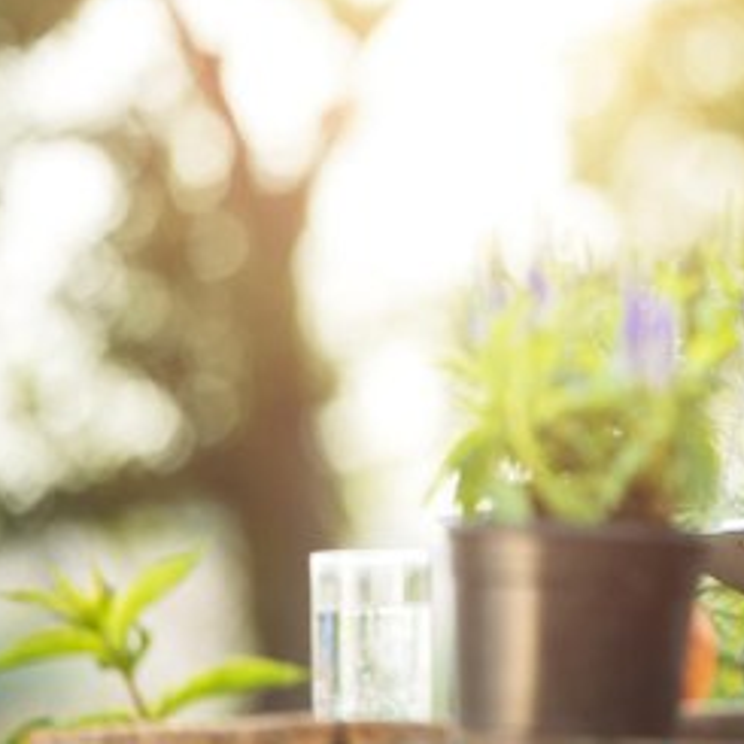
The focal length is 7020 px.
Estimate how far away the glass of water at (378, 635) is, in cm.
445.2
